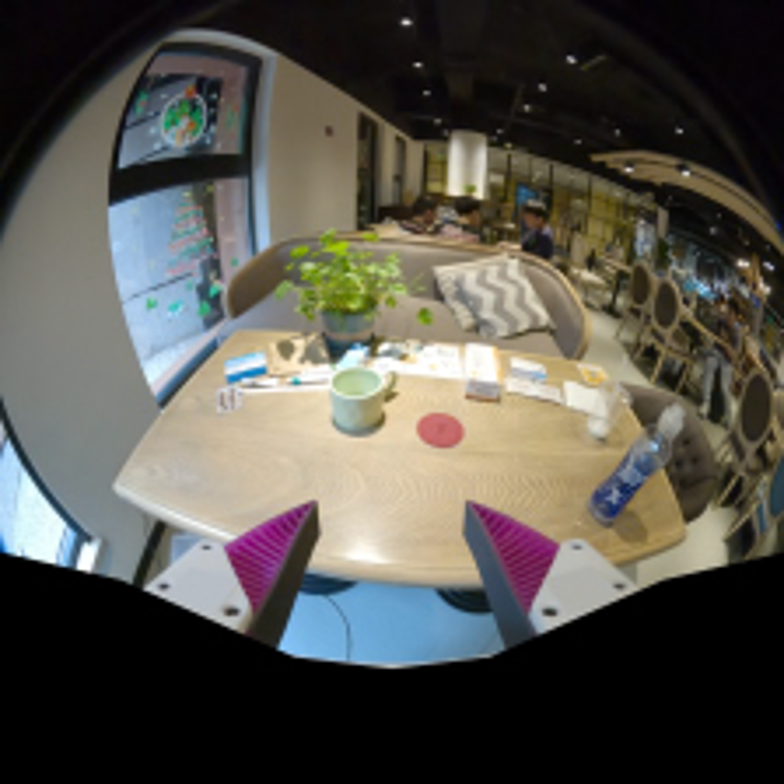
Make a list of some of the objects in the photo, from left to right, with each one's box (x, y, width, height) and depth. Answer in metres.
1. gray sofa: [220, 238, 368, 122], 1.435 m
2. white small box: [224, 350, 42, 35], 0.666 m
3. green potted plant: [276, 231, 137, 123], 0.659 m
4. light green mug: [329, 368, 67, 66], 0.517 m
5. red round coaster: [416, 413, 50, 35], 0.578 m
6. white pendant lamp: [448, 130, 38, 70], 3.888 m
7. gray zigzag pillow: [455, 259, 98, 81], 1.375 m
8. white small box: [466, 343, 34, 59], 0.678 m
9. white small box: [511, 357, 35, 25], 0.729 m
10. blue plastic bottle: [588, 402, 98, 123], 0.313 m
11. clear plastic cup: [588, 382, 42, 59], 0.516 m
12. wooden chair: [616, 262, 42, 84], 2.188 m

